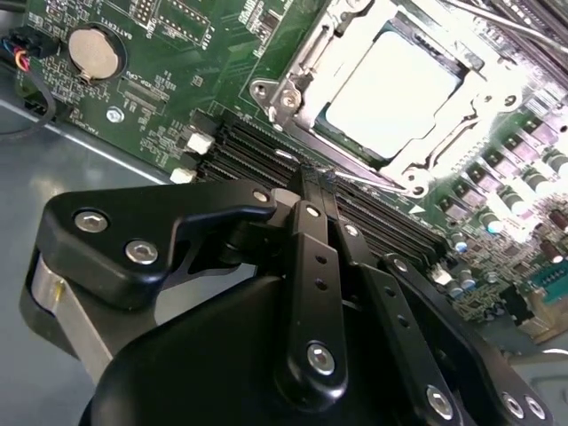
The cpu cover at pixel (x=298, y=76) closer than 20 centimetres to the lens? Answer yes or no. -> yes
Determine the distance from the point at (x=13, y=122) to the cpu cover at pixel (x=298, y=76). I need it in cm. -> 12.6 centimetres
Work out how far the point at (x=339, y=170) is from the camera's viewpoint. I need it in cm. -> 17.6 centimetres
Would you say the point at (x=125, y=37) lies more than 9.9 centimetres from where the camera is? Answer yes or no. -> yes
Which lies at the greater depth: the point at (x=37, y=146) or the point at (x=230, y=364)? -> the point at (x=37, y=146)
